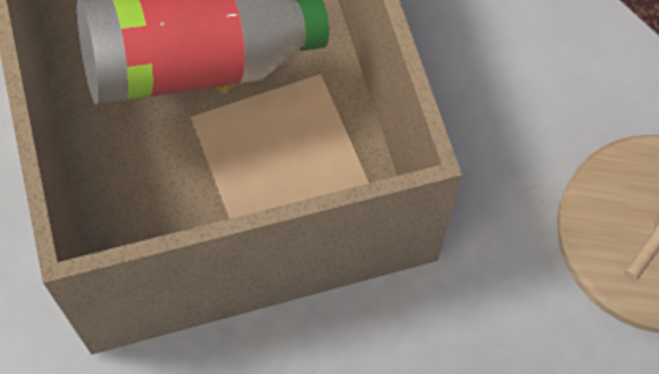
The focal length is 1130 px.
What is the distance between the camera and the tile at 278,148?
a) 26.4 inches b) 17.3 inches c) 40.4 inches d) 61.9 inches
a
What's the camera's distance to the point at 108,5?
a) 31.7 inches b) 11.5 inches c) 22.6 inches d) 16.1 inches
c
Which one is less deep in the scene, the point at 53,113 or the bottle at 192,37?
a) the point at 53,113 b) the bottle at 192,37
b
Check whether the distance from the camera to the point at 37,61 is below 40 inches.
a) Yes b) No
a
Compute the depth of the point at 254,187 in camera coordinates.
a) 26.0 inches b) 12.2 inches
a
